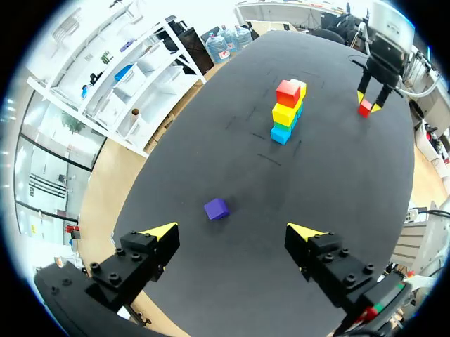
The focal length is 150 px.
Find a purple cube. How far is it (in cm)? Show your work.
Pixel: (216, 208)
Opposite edges: (212, 199), (220, 218)
Size in pixels = sqrt((220 - 212)**2 + (218 - 199)**2) = 21 px
Actual size ~ 3.7 cm
Distance from the camera = focal length * actual size / size in pixels = 150 * 3.7 / 21 = 26.4 cm
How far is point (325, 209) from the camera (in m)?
0.221
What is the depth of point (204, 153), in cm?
33.6
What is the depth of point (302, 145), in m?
0.269
